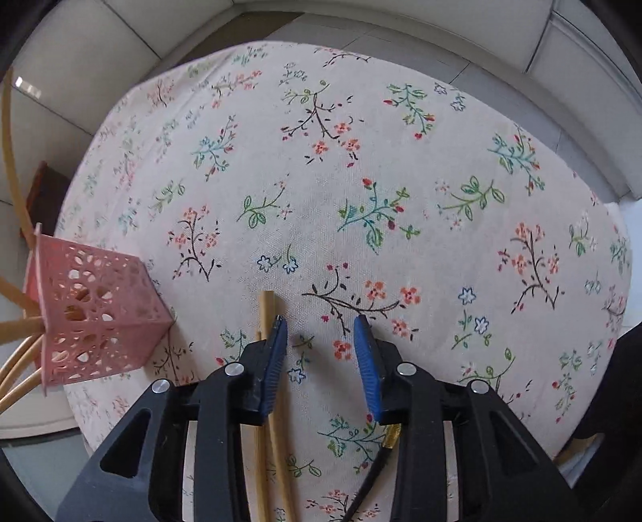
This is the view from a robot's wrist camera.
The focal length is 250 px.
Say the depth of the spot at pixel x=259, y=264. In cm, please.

Its depth is about 14.0 cm.

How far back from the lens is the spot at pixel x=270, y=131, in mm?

154 mm from the camera.

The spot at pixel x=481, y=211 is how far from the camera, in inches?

About 4.6 in.

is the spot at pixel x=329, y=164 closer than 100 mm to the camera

nope

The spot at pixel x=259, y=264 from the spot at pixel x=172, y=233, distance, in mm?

Approximately 81 mm.

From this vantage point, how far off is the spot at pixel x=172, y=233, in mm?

Around 159 mm.

